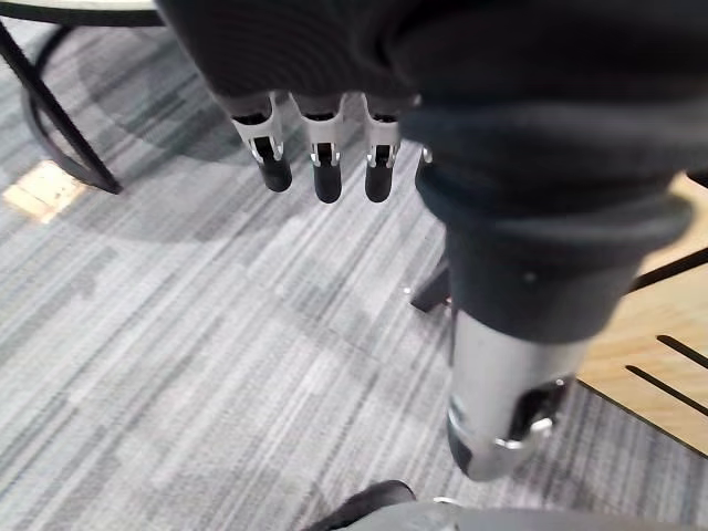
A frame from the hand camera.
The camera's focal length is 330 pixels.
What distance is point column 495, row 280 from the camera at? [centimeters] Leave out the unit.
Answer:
7.5
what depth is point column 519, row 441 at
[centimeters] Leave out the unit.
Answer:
9.8
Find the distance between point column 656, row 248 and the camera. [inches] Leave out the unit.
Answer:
2.5
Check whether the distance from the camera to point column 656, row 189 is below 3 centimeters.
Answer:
nope
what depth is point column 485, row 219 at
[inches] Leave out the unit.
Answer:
2.6
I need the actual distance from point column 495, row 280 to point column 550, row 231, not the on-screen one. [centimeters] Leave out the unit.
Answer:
1.5
